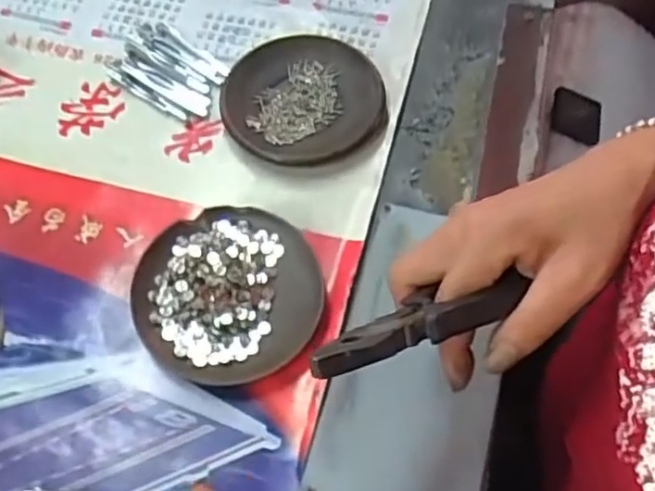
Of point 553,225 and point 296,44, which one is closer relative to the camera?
point 553,225

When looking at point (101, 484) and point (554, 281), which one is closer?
point (554, 281)

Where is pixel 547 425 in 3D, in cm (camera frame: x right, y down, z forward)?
(13.2, 10.8, 41.3)

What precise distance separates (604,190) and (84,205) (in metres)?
0.33

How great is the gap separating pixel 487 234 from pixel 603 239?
0.167 ft

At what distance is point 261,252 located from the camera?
42.7cm

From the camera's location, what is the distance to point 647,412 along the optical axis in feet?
0.92

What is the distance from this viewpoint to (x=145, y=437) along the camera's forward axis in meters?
0.39

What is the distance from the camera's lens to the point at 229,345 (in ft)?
1.31

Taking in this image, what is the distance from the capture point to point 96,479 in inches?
14.73

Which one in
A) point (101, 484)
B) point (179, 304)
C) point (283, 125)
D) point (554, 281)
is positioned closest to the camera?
point (554, 281)

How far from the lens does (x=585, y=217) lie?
31.4cm

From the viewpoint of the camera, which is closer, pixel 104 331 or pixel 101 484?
pixel 101 484

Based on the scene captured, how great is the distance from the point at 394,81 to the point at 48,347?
302 millimetres

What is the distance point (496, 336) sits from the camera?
1.030ft

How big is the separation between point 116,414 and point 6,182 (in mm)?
193

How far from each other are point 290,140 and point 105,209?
0.14 m

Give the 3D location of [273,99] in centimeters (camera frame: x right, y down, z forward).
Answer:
(-4.0, -10.7, 49.2)

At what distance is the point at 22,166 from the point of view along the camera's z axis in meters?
0.48

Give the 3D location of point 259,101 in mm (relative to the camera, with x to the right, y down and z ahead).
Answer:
(-49, -105, 489)

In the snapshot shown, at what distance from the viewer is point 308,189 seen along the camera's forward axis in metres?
0.47

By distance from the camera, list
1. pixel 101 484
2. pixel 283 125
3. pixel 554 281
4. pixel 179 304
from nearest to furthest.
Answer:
pixel 554 281
pixel 101 484
pixel 179 304
pixel 283 125
